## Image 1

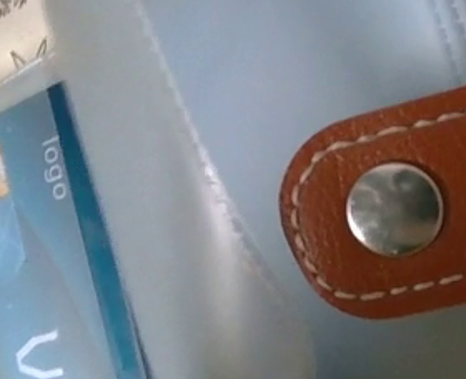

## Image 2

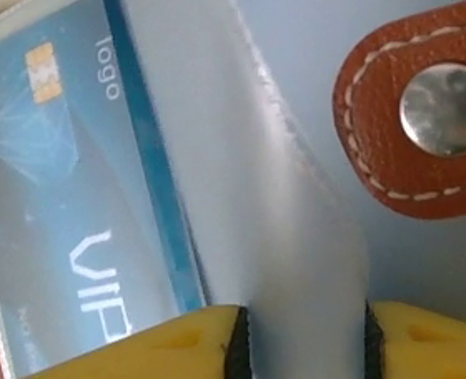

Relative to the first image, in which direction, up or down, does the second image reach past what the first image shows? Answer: Down
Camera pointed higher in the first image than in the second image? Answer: Yes
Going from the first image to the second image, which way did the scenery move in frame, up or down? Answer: Up
